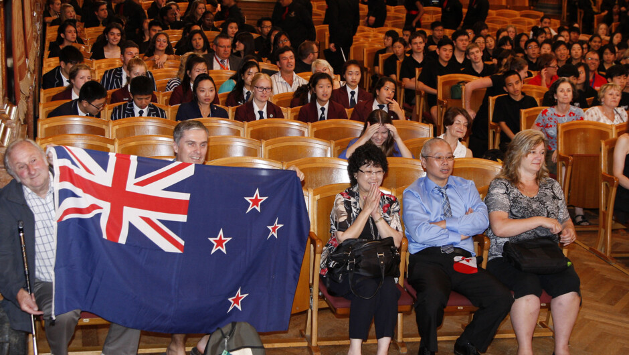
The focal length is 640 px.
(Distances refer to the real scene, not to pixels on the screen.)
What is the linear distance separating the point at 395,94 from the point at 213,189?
19.1 feet

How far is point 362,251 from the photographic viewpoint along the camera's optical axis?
3.57 metres

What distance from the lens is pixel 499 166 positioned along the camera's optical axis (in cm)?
478

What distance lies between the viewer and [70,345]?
3807 millimetres

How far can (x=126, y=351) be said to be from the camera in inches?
132

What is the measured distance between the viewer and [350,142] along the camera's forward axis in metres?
5.23

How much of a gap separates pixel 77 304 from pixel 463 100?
5.49 m

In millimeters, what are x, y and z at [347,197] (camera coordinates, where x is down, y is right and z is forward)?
(122, 198, 3811)

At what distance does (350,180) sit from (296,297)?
78 cm

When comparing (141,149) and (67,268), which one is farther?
(141,149)

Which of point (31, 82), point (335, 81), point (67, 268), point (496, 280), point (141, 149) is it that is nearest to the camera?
point (67, 268)

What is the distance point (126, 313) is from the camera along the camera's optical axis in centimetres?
321

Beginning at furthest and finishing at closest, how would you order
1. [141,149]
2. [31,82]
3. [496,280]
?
[31,82], [141,149], [496,280]

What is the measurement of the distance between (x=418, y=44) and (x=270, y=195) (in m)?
5.87

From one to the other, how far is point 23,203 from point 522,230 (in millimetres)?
2819

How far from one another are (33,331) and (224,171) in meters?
1.27

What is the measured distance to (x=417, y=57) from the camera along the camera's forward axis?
888 centimetres

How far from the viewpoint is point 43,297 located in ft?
10.8

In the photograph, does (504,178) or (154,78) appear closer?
(504,178)

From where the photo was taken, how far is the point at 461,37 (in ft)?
28.3

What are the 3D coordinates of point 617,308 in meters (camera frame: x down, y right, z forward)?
(0.91, 2.11, 4.45)

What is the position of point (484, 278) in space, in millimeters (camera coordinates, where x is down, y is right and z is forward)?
(591, 992, 3719)

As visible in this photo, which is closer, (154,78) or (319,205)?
(319,205)
